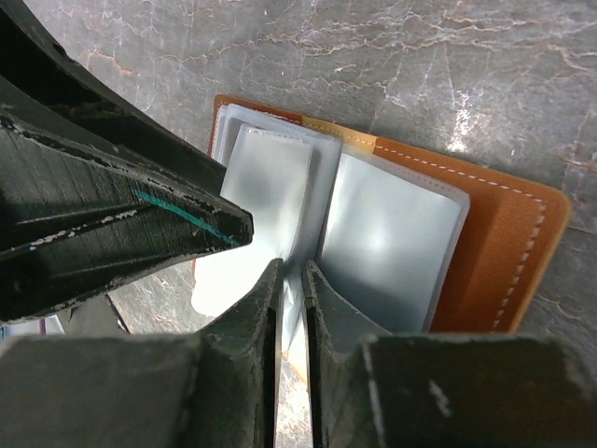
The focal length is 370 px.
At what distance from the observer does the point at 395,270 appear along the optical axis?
0.365ft

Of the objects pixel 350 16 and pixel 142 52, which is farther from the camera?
pixel 142 52

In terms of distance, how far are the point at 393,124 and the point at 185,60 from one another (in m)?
0.14

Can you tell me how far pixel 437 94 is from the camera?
11.5 centimetres

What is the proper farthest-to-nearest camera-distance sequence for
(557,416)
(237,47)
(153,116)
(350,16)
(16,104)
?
(153,116) → (237,47) → (350,16) → (16,104) → (557,416)

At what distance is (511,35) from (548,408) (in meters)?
0.10

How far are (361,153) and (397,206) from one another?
2.8 centimetres

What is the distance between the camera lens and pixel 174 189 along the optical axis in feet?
0.37

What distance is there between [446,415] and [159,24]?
251mm

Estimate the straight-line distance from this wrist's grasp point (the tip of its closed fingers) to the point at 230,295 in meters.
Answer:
0.04

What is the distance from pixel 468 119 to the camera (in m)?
0.11

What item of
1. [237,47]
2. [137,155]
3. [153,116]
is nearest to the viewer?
[137,155]

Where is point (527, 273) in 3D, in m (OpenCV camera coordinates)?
(0.064, 0.013, 0.101)

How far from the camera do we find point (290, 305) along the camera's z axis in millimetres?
154

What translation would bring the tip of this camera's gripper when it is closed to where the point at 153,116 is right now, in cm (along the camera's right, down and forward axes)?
(-9.0, -8.7, 8.3)

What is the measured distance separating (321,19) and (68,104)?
97 millimetres

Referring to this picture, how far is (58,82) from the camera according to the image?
0.12m

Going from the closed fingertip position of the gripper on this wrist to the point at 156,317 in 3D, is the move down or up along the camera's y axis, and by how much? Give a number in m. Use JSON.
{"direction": "down", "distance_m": 0.048}

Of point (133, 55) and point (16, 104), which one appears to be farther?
point (133, 55)

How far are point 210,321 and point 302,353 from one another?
0.08m

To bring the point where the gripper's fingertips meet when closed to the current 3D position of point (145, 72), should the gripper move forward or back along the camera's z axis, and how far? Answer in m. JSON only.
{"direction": "forward", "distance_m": 0.085}

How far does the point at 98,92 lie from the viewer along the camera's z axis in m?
0.12

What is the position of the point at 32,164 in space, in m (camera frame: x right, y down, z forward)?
(-0.072, -0.016, 0.098)

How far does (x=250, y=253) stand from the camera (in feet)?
0.53

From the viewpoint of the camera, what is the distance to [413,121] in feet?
0.40

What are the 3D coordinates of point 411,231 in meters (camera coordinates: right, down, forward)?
(0.033, 0.002, 0.106)

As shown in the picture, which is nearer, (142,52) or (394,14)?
(394,14)
